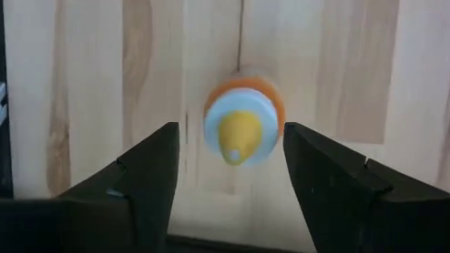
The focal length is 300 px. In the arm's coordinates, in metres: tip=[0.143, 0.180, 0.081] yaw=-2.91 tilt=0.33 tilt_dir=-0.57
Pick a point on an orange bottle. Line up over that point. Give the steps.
Orange bottle: at (240, 127)
Where the gripper would land: (238, 138)
Offset right in the image ≈ 0.003 m
Offset up in the image ≈ 0.008 m
Image right, in the arm's axes = (cos(yaw), sin(yaw)) = (cos(-2.91), sin(-2.91)) = (-0.973, -0.230)
Image up, in the arm's axes = (-sin(yaw), cos(yaw)) = (0.230, -0.973)
Move = offset right × image right + offset up × image up = 0.003 × (-0.973, -0.230) + 0.008 × (0.230, -0.973) = (-0.001, -0.008) m
Target = tip + move = (0.143, 0.180) + (-0.001, -0.008) = (0.142, 0.172) m
Length of the move = √((-0.001)² + (-0.008)²) = 0.008 m
Lined up before moving (within 0.02 m)? 0.008 < 0.02, so yes
